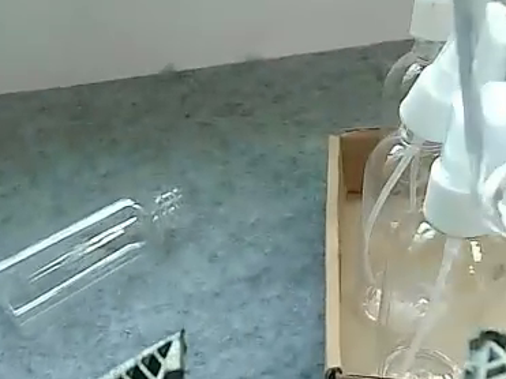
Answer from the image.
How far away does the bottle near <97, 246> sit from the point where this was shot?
Approximately 35.3 cm.
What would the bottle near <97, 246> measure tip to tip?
Approximately 11.3 cm.
